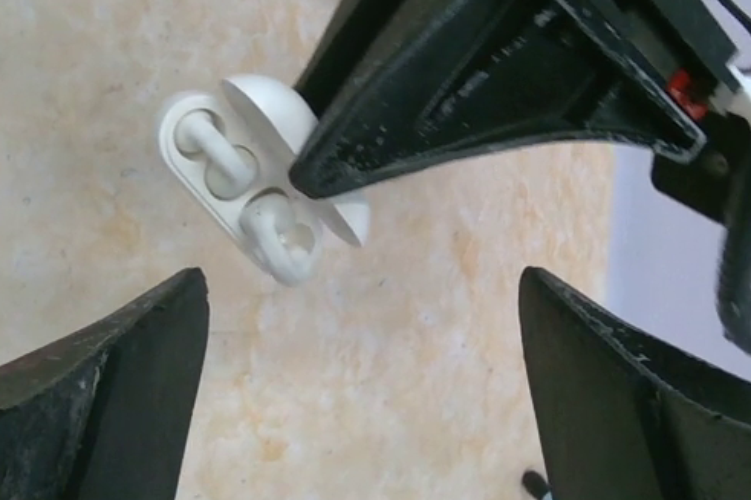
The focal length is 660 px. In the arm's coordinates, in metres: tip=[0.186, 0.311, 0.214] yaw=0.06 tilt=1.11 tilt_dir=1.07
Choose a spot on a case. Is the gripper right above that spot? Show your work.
Case: pixel (259, 184)
Where the gripper would land: (29, 236)
Error right in the image ≈ 0.006 m
Error up in the image ≈ 0.023 m
Image right, in the arm's axes = (cos(yaw), sin(yaw)) = (cos(0.06), sin(0.06)) = (0.998, 0.060)
Image up, in the arm's axes = (-sin(yaw), cos(yaw)) = (-0.060, 0.998)
Move = error right · image right + error up · image up = 0.006 · (0.998, 0.060) + 0.023 · (-0.060, 0.998) = (0.005, 0.023) m
Target = tip + move = (0.186, 0.311) + (0.005, 0.023) = (0.191, 0.334) m
Length of the move = √(0.005² + 0.023²) = 0.024 m
Lined up (within 0.02 m)? 0.024 ≥ 0.02, so no
